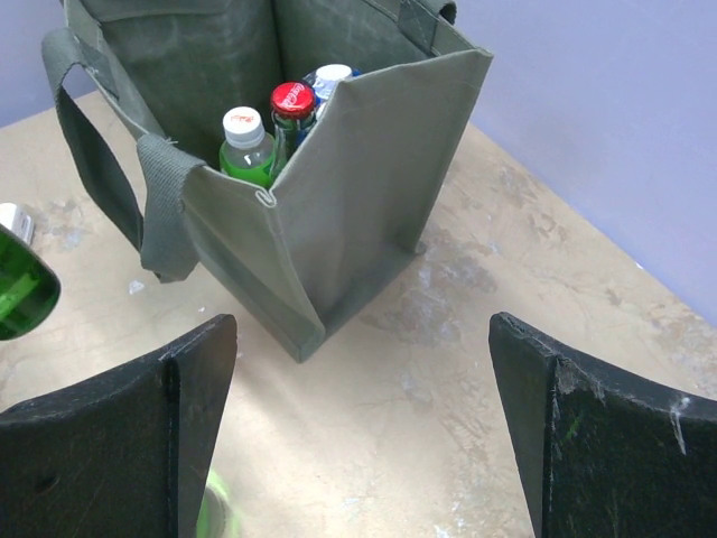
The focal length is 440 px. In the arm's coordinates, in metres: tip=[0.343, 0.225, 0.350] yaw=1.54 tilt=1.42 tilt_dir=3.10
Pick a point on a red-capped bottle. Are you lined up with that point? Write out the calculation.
Red-capped bottle: pixel (292, 98)
Going straight down, the gripper lands at: (341, 457)
Error right in the image ~ -0.039 m
Error up in the image ~ 0.169 m
Image right, in the arm's axes = (cos(yaw), sin(yaw)) = (cos(1.54), sin(1.54)) = (0.031, 1.000)
Image up, in the arm's axes = (-sin(yaw), cos(yaw)) = (-1.000, 0.031)
Move = error right * image right + error up * image up = -0.039 * (0.031, 1.000) + 0.169 * (-1.000, 0.031) = (-0.170, -0.034) m
Goal = tip + move = (0.343, 0.225) + (-0.170, -0.034) = (0.173, 0.191) m
Length of the move = sqrt((-0.170)**2 + (-0.034)**2) = 0.173 m
Lined up (within 0.02 m)? 0.173 >= 0.02, so no
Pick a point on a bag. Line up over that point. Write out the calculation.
Bag: pixel (305, 249)
Going straight down, the gripper lands at: (341, 457)
Error right in the image ~ -0.033 m
Error up in the image ~ 0.116 m
Image right, in the arm's axes = (cos(yaw), sin(yaw)) = (cos(1.54), sin(1.54)) = (0.031, 1.000)
Image up, in the arm's axes = (-sin(yaw), cos(yaw)) = (-1.000, 0.031)
Move = error right * image right + error up * image up = -0.033 * (0.031, 1.000) + 0.116 * (-1.000, 0.031) = (-0.117, -0.029) m
Goal = tip + move = (0.343, 0.225) + (-0.117, -0.029) = (0.226, 0.196) m
Length of the move = sqrt((-0.117)**2 + (-0.029)**2) = 0.121 m
Lined up to begin with (within 0.02 m)? 0.121 >= 0.02, so no
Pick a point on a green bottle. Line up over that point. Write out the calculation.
Green bottle: pixel (28, 283)
Going straight down, the gripper lands at: (341, 457)
Error right in the image ~ -0.214 m
Error up in the image ~ 0.079 m
Image right, in the arm's axes = (cos(yaw), sin(yaw)) = (cos(1.54), sin(1.54)) = (0.031, 1.000)
Image up, in the arm's axes = (-sin(yaw), cos(yaw)) = (-1.000, 0.031)
Move = error right * image right + error up * image up = -0.214 * (0.031, 1.000) + 0.079 * (-1.000, 0.031) = (-0.086, -0.212) m
Goal = tip + move = (0.343, 0.225) + (-0.086, -0.212) = (0.257, 0.013) m
Length of the move = sqrt((-0.086)**2 + (-0.212)**2) = 0.229 m
Lined up to begin with (within 0.02 m)? 0.229 >= 0.02, so no
